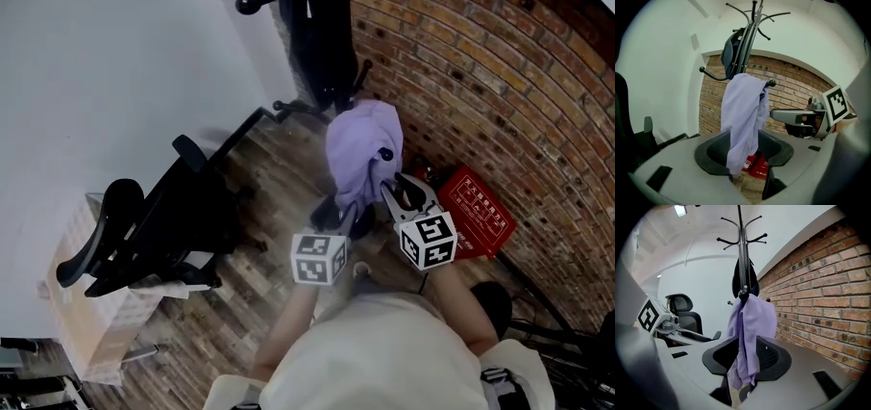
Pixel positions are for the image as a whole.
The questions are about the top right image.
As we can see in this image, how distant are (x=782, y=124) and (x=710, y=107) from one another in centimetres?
92.3

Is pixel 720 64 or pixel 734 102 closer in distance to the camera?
pixel 734 102

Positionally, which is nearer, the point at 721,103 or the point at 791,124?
the point at 791,124

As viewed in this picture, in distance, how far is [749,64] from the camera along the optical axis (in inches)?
23.88

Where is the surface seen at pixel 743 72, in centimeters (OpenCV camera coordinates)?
(-0.3, -10.8, 21.0)

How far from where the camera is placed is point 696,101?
780mm

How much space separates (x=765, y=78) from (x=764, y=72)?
6.2 centimetres

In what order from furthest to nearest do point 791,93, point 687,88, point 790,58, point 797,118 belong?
point 687,88
point 791,93
point 790,58
point 797,118

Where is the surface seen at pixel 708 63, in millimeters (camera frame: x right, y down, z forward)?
(-533, -582, 747)

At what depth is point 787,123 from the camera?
0.117m

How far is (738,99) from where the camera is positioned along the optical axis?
15.3cm

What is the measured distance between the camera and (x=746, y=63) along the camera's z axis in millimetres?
206

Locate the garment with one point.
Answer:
(743,120)

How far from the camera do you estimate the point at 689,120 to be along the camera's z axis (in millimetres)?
713

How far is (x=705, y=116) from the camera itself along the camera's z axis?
0.805 m

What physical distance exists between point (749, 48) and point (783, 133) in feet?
2.601

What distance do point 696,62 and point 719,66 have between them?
339 millimetres

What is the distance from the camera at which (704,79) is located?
0.771 metres
